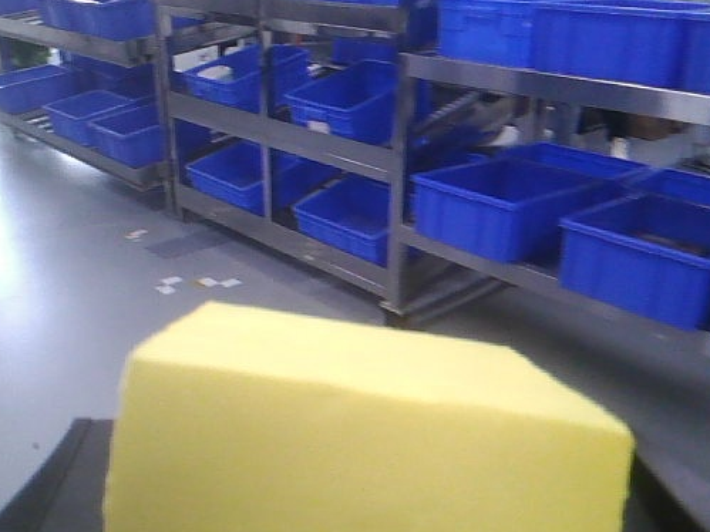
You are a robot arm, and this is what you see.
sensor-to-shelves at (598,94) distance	1.60 m
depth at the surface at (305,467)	0.08 m
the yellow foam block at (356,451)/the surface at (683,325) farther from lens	the surface at (683,325)
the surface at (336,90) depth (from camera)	2.56 m
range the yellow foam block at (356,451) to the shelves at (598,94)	1.67 m
